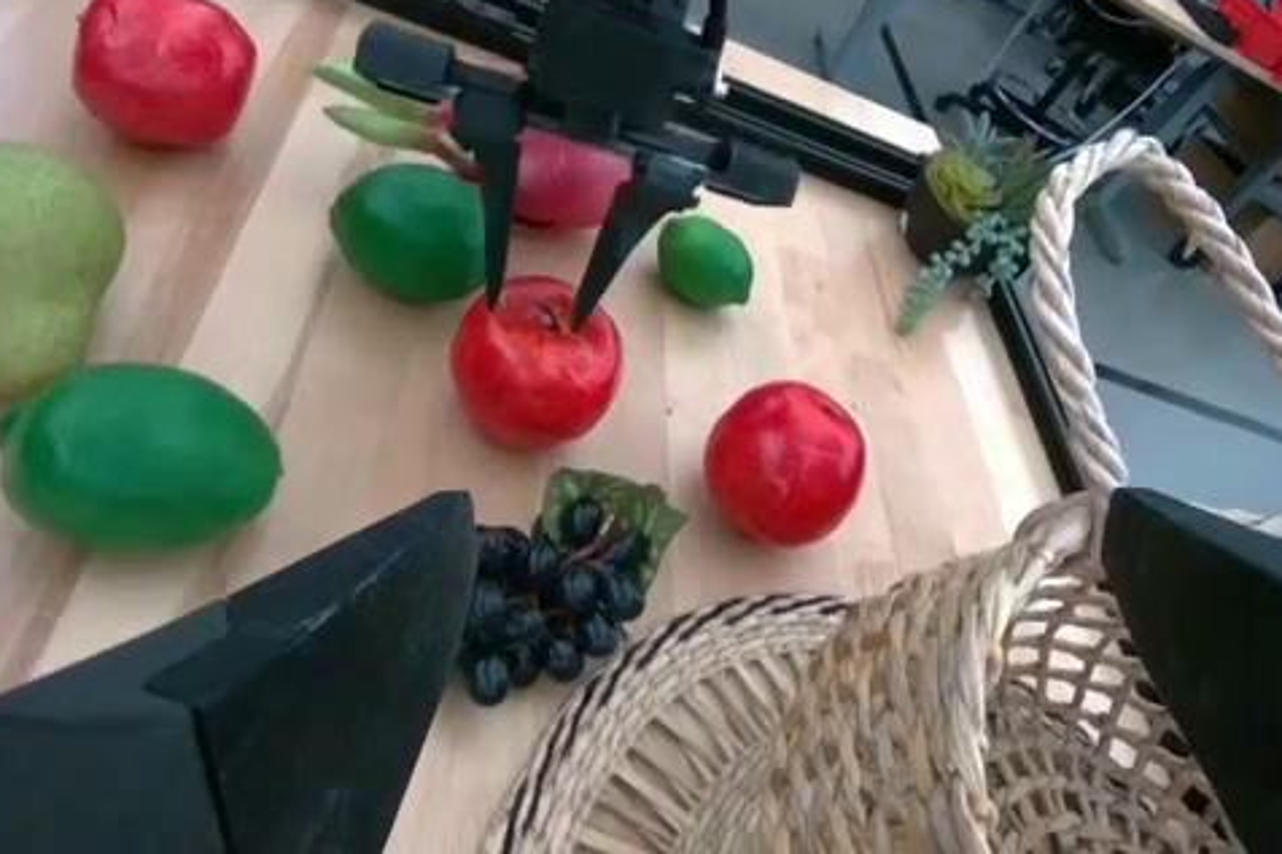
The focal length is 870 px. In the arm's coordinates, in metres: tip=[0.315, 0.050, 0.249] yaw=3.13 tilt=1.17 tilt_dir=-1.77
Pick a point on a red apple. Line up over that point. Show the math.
Red apple: pixel (534, 370)
Where the gripper would land: below the image
Gap right in the image ≈ -0.004 m
Gap up in the image ≈ 0.203 m
Image right, in the arm's axes = (cos(yaw), sin(yaw)) = (cos(3.13), sin(3.13)) = (-1.000, 0.012)
Image up, in the arm's axes = (-sin(yaw), cos(yaw)) = (-0.012, -1.000)
Move = gap right × image right + gap up × image up = -0.004 × (-1.000, 0.012) + 0.203 × (-0.012, -1.000) = (0.002, -0.203) m
Goal = tip + move = (0.315, 0.050) + (0.002, -0.203) = (0.317, -0.153) m
Distance to move = √(0.002² + (-0.203)²) = 0.203 m
Lined up to begin with (within 0.02 m)? 0.203 ≥ 0.02, so no
